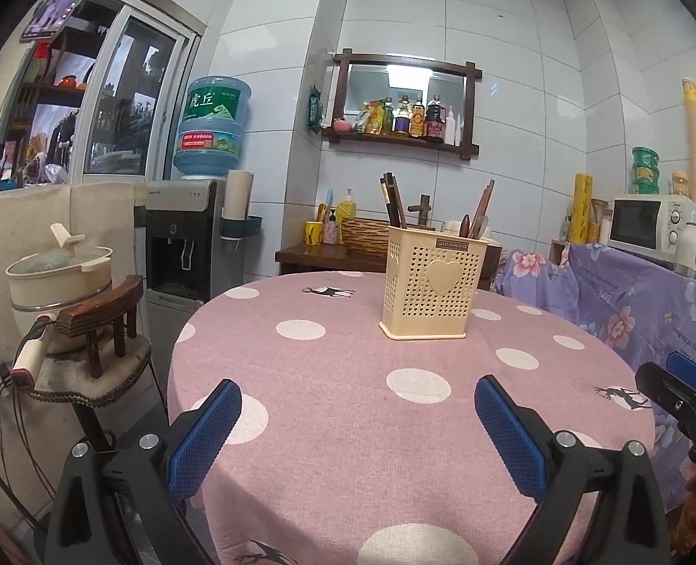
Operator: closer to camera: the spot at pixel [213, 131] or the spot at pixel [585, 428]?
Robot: the spot at pixel [585, 428]
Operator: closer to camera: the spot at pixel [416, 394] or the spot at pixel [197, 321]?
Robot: the spot at pixel [416, 394]
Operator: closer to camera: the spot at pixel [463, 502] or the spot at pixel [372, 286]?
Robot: the spot at pixel [463, 502]
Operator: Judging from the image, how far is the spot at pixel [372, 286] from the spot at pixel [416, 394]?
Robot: 16.7 inches
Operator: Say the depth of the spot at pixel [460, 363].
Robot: 13.6 inches
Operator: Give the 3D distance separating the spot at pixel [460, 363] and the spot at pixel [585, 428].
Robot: 7.3 inches
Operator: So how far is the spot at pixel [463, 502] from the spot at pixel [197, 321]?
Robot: 15.7 inches
